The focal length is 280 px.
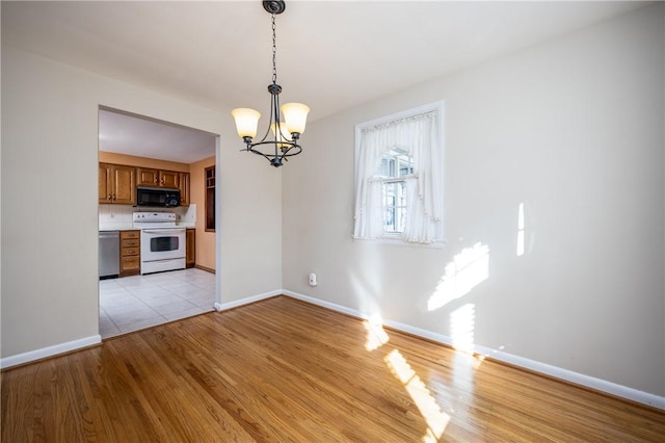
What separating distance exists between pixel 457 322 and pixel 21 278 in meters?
3.77

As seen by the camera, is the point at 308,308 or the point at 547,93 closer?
the point at 547,93

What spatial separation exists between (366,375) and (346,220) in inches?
71.2

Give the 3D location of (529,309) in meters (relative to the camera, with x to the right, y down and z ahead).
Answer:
(1.58, 0.70, 2.21)

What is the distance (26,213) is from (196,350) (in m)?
1.83

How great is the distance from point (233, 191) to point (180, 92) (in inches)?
49.9

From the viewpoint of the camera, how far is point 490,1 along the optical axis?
5.74 ft

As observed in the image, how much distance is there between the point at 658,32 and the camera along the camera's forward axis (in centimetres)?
176

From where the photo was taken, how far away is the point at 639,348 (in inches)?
71.6

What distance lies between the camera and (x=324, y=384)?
2016 millimetres

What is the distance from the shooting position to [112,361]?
232cm

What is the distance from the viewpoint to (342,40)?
2.12 m

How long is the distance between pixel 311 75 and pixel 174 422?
2.87m

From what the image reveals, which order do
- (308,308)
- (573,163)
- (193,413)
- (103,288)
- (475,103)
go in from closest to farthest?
(193,413), (573,163), (475,103), (308,308), (103,288)

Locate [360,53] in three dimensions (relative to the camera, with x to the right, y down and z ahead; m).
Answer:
(0.23, -1.40, 2.29)

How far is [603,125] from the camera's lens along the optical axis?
6.29 feet

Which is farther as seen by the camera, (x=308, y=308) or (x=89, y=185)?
(x=308, y=308)

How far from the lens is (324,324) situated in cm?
313

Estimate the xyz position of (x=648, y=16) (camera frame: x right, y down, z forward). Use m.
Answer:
(2.05, -1.33, 1.79)

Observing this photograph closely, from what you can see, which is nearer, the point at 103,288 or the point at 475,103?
the point at 475,103

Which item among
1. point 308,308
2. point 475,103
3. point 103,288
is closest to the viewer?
point 475,103

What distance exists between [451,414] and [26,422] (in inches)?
99.6

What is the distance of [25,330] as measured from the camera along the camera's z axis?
2.29 m
